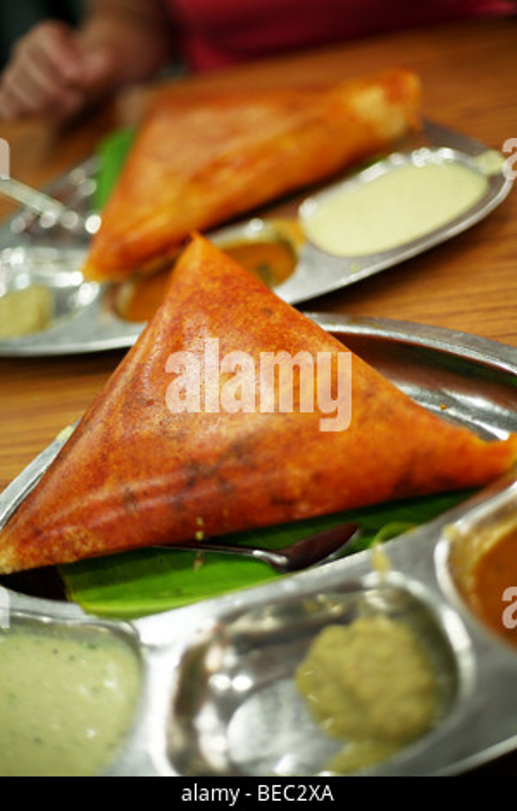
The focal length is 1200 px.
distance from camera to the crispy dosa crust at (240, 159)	32 in
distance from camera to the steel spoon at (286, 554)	21 in
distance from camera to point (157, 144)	34 in
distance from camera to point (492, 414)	23 in
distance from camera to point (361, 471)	21 in
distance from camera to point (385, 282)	28 in
